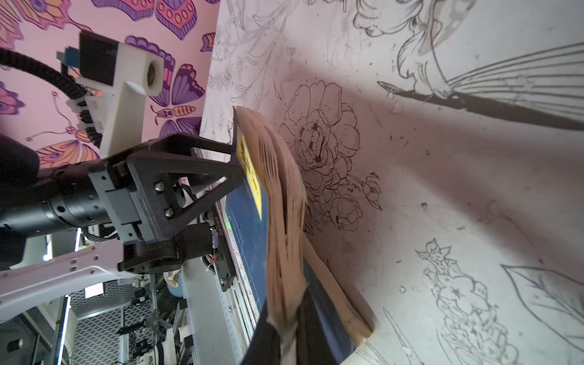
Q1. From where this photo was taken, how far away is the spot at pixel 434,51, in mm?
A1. about 117 mm

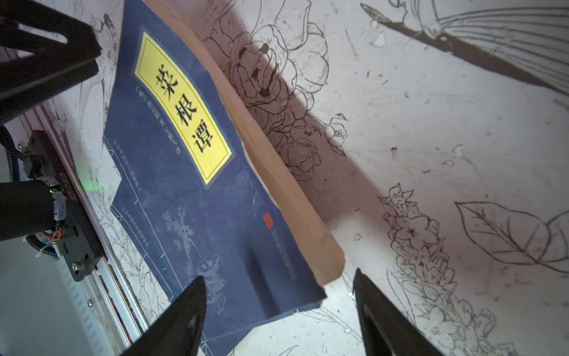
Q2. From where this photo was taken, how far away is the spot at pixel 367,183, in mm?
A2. about 124 mm

